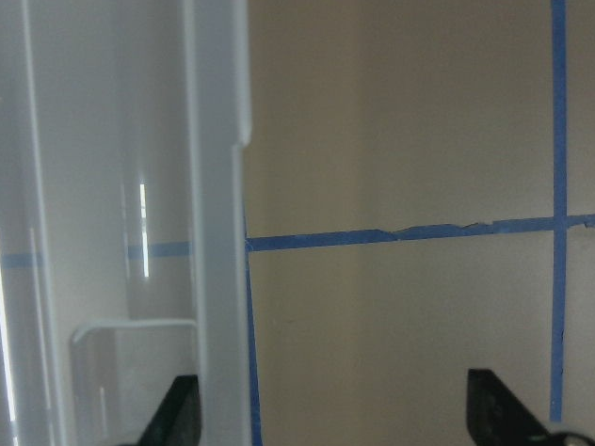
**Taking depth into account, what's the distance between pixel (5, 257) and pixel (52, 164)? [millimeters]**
76 mm.

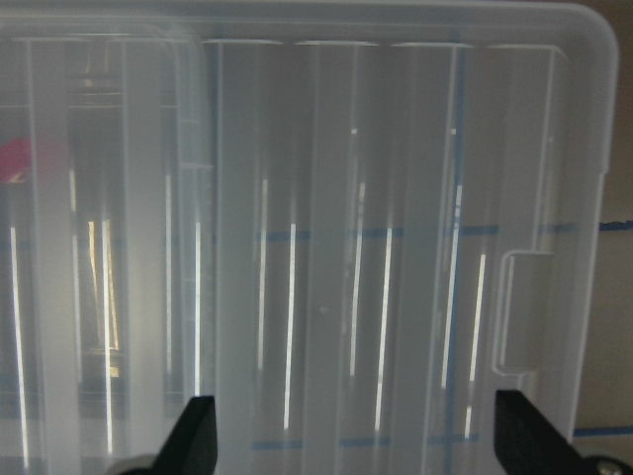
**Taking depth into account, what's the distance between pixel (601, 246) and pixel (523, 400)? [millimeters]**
434 mm.

